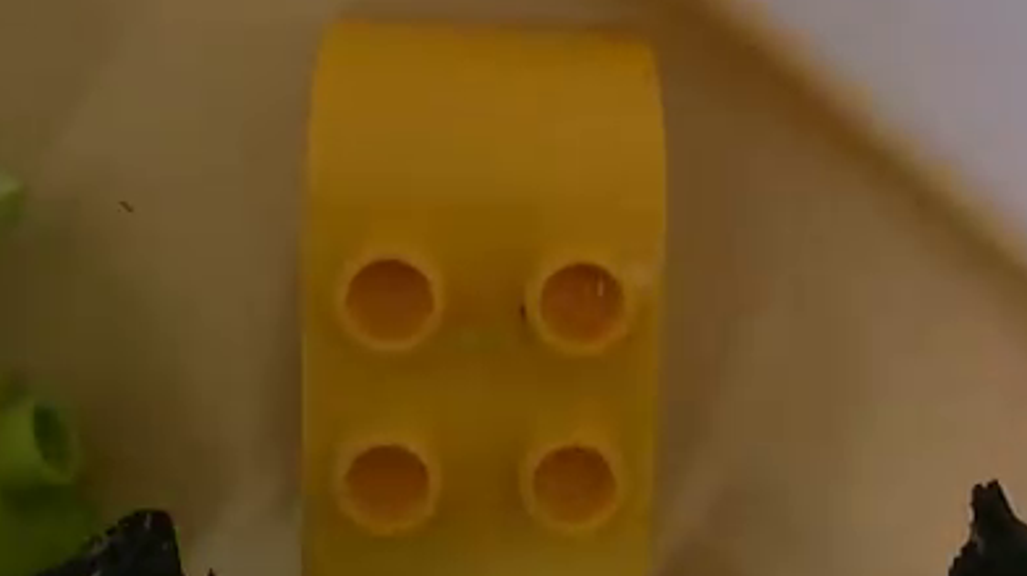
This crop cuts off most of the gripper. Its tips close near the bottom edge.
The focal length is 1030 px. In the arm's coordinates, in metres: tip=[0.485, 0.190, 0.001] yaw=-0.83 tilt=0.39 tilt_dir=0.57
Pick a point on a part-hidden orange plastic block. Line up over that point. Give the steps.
Part-hidden orange plastic block: pixel (488, 163)
Where the gripper would land: (564, 571)
Gap right in the picture ≈ -0.007 m
Gap up in the picture ≈ 0.038 m
Picture right, in the arm's axes = (cos(yaw), sin(yaw)) = (cos(-0.83), sin(-0.83)) = (0.675, -0.738)
Picture up, in the arm's axes = (-sin(yaw), cos(yaw)) = (0.738, 0.675)
Move = gap right × picture right + gap up × picture up = -0.007 × (0.675, -0.738) + 0.038 × (0.738, 0.675) = (0.023, 0.031) m
Goal = tip + move = (0.485, 0.190) + (0.023, 0.031) = (0.508, 0.221) m
Distance to move = √(0.023² + 0.031²) = 0.039 m
Lined up before the move (within 0.02 m)? 0.039 ≥ 0.02, so no
